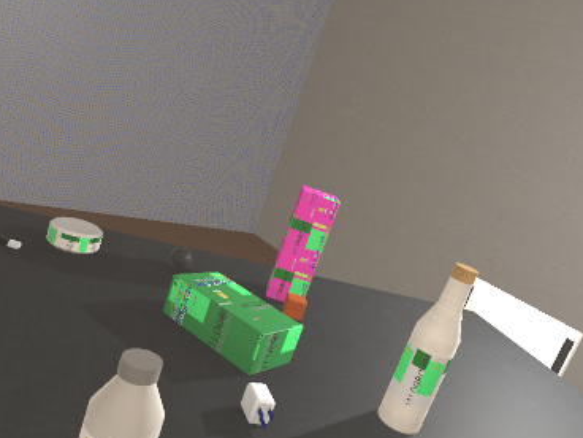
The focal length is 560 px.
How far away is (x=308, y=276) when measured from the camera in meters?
1.029

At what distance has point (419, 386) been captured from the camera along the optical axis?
705mm

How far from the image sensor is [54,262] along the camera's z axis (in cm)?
86.6

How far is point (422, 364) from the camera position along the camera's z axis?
701 millimetres

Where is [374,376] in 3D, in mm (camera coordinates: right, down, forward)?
(130, 246, 858)

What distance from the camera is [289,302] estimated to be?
966 millimetres

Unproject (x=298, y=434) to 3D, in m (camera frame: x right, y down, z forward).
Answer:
(0.009, 0.250, 0.636)

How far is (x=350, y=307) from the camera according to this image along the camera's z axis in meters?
1.148

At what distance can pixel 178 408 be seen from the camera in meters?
0.606

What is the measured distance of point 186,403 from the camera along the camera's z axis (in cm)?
61.9

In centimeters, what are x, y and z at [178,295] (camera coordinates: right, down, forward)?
(-16.4, 11.2, 80.8)

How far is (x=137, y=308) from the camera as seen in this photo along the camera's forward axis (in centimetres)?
80.9
